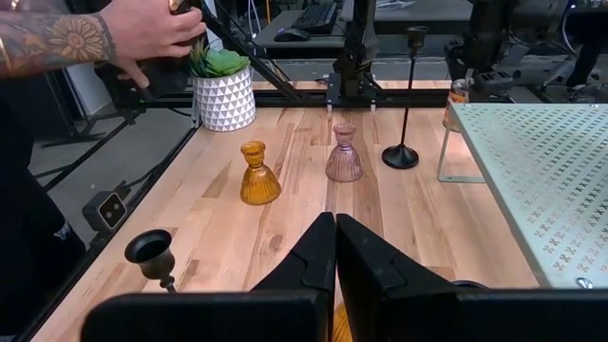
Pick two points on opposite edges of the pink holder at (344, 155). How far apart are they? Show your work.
Physical size: about 10.6 cm
Opposite edges: (335, 123), (346, 182)
Apparent size = sqrt((346 - 335)^2 + (182 - 123)^2) = 60 px
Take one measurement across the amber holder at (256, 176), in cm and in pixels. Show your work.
Physical size: about 10.6 cm
Opposite edges: (260, 141), (260, 204)
Apparent size = 204 - 141 = 63 px
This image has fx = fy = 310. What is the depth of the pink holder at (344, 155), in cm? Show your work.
Distance from the camera = focal length * physical size / apparent size = 310 * 10.6 / 60 = 54.8 cm
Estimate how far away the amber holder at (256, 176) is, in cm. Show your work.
Distance from the camera = focal length * physical size / apparent size = 310 * 10.6 / 63 = 52.2 cm
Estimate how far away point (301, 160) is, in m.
0.616
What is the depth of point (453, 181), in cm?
54.2
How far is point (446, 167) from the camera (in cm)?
57.5
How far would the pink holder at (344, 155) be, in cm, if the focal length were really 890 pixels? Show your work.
Distance from the camera = focal length * physical size / apparent size = 890 * 10.6 / 60 = 157.2 cm
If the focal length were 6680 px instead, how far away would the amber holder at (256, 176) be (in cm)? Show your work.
Distance from the camera = focal length * physical size / apparent size = 6680 * 10.6 / 63 = 1123.9 cm
